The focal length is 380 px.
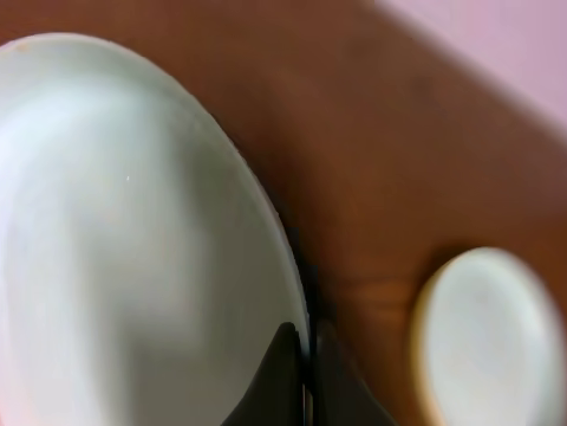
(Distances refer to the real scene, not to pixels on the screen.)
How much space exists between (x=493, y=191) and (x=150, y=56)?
40.3 centimetres

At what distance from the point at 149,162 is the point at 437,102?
0.429 meters

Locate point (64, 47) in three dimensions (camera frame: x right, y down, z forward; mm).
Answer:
(-64, -48, 114)

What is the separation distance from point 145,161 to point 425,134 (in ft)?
1.256

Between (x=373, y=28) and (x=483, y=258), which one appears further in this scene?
(x=373, y=28)

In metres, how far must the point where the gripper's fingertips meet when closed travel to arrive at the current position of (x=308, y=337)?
0.013

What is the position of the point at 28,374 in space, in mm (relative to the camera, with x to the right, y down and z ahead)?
(-79, 50, 120)

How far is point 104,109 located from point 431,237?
0.342 m

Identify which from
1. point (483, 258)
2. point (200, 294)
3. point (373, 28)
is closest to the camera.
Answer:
point (200, 294)

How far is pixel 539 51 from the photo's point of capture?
43.7 centimetres

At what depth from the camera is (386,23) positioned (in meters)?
0.456

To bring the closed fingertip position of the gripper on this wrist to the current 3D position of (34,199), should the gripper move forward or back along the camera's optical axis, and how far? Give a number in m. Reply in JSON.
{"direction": "forward", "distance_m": 0.026}

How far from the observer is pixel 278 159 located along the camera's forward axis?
32.4 centimetres

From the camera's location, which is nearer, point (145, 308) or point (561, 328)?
point (145, 308)

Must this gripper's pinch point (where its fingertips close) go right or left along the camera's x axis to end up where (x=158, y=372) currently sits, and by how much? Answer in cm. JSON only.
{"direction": "left", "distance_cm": 3.8}

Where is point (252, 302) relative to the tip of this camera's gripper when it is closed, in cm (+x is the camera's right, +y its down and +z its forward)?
(-1.1, -1.0, 0.9)

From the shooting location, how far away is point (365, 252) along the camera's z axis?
1.115ft

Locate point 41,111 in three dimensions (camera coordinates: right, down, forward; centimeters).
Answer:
(-7.5, -3.2, 12.1)

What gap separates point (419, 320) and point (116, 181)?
297 millimetres

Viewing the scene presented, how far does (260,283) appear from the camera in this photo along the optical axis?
0.339 feet

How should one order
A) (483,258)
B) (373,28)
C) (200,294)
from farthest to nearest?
(373,28) → (483,258) → (200,294)

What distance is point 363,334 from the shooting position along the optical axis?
0.313 m

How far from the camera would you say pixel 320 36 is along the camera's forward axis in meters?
0.395

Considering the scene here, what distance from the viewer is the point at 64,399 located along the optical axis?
0.117m

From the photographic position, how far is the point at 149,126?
111 millimetres

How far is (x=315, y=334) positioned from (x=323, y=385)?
20mm
